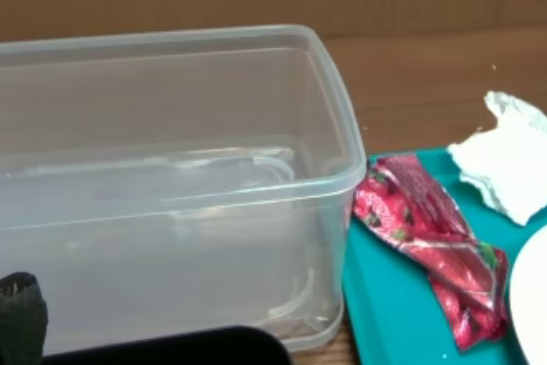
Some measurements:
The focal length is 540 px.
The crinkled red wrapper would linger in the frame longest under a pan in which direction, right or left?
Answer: Right.
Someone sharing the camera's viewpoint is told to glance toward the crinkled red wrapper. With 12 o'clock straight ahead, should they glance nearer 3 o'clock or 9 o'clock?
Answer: 3 o'clock.
